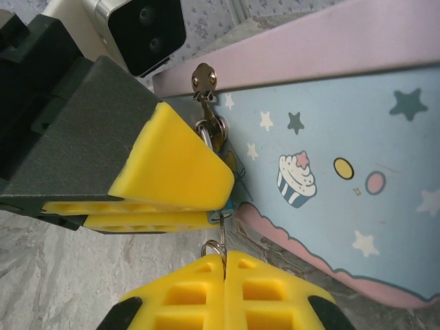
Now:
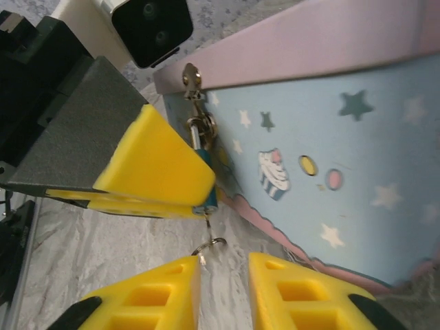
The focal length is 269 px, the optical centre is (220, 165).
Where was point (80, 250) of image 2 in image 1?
[42, 288]
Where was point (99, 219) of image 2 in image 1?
[64, 252]
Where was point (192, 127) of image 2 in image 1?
moved
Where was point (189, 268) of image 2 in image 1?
moved
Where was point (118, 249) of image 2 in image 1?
[89, 282]
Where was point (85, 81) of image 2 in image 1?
moved
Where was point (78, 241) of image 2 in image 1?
[40, 278]
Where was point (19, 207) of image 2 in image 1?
out of view
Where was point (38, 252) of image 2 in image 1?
out of view
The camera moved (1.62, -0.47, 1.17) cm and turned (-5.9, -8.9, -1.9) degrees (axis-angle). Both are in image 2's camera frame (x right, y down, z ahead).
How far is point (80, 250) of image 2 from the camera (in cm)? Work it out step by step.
Same point in image 1: (42, 288)
Lens distortion: small
With the camera's turn undone = (42, 288) rotated by (5.9, 8.9, 1.9) degrees = (99, 243)
Disparity in x = 99 - 80 = 19 px
Pixels from centre = 99 - 220 = -121 px
Depth = (focal length × move right - pixels from centre × move ahead) / disparity = (269 × 1.62 - (-121) × 1.17) / 19 = (435.78 - (-141.57)) / 19 = 577.35 / 19 = 30.4 cm
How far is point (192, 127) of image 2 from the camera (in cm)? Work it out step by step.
Same point in image 1: it moved, so can't triangulate
Depth ≈ 11.9 cm
